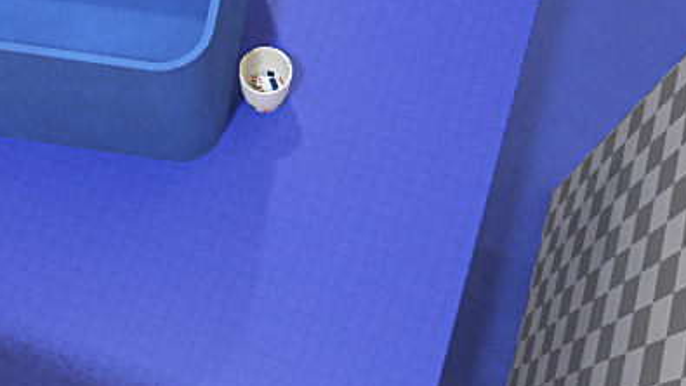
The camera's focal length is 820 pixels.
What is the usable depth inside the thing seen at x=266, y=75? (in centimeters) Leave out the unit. 5.5
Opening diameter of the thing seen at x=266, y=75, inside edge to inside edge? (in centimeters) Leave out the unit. 5.4
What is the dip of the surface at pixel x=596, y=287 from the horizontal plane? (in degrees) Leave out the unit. 90
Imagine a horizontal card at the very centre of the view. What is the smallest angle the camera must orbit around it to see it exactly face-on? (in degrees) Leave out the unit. 20
